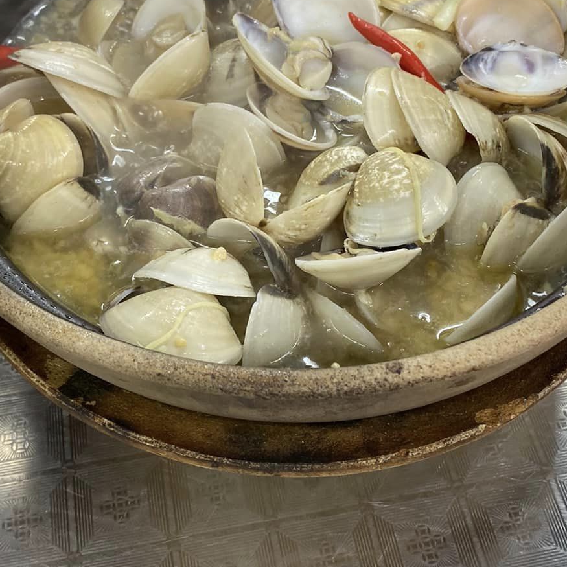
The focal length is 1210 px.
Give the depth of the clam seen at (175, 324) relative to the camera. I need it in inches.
14.0 inches
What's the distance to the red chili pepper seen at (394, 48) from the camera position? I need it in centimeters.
43.8 centimeters
